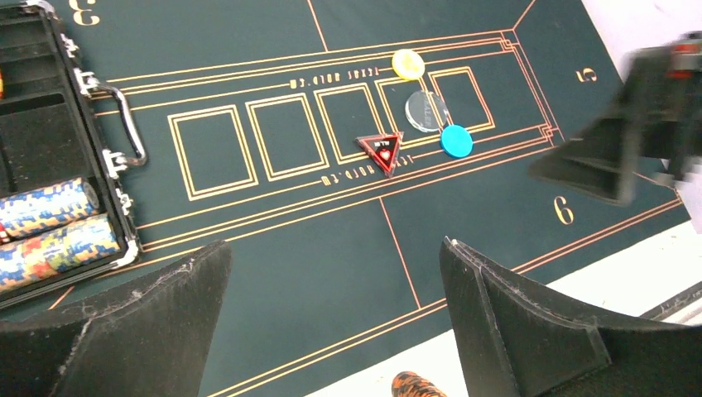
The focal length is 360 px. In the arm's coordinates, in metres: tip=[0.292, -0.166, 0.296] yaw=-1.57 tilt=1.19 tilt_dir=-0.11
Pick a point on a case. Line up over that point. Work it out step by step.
Case: pixel (55, 150)
Spot straight below the gripper: (278, 291)
Offset right in the image ≈ -0.241 m
Offset up in the image ≈ 0.139 m
Image right, in the arm's axes = (cos(yaw), sin(yaw)) = (cos(-1.57), sin(-1.57)) = (0.001, -1.000)
Image up, in the arm's axes = (-sin(yaw), cos(yaw)) = (1.000, 0.001)
Move = offset right * image right + offset up * image up = -0.241 * (0.001, -1.000) + 0.139 * (1.000, 0.001) = (0.139, 0.241) m
New position = tip + move = (0.292, -0.166) + (0.139, 0.241) = (0.431, 0.075) m
Length of the move = sqrt(0.139^2 + 0.241^2) = 0.278 m
Lined up before the move (within 0.02 m)? 0.278 >= 0.02, so no
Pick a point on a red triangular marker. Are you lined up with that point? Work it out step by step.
Red triangular marker: pixel (378, 145)
Spot straight below the gripper: (278, 291)
Offset right in the image ≈ 0.120 m
Offset up in the image ≈ 0.192 m
Image right, in the arm's axes = (cos(yaw), sin(yaw)) = (cos(-1.57), sin(-1.57)) = (0.001, -1.000)
Image up, in the arm's axes = (-sin(yaw), cos(yaw)) = (1.000, 0.001)
Move = offset right * image right + offset up * image up = 0.120 * (0.001, -1.000) + 0.192 * (1.000, 0.001) = (0.192, -0.120) m
New position = tip + move = (0.292, -0.166) + (0.192, -0.120) = (0.484, -0.286) m
Length of the move = sqrt(0.192^2 + (-0.120)^2) = 0.226 m
Lined up (within 0.02 m)? 0.226 >= 0.02, so no
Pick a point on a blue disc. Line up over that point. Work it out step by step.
Blue disc: pixel (457, 140)
Spot straight below the gripper: (278, 291)
Offset right in the image ≈ 0.242 m
Offset up in the image ≈ 0.217 m
Image right, in the arm's axes = (cos(yaw), sin(yaw)) = (cos(-1.57), sin(-1.57)) = (0.001, -1.000)
Image up, in the arm's axes = (-sin(yaw), cos(yaw)) = (1.000, 0.001)
Move = offset right * image right + offset up * image up = 0.242 * (0.001, -1.000) + 0.217 * (1.000, 0.001) = (0.217, -0.242) m
New position = tip + move = (0.292, -0.166) + (0.217, -0.242) = (0.509, -0.408) m
Length of the move = sqrt(0.217^2 + (-0.242)^2) = 0.325 m
Lined up before the move (within 0.02 m)? 0.325 >= 0.02, so no
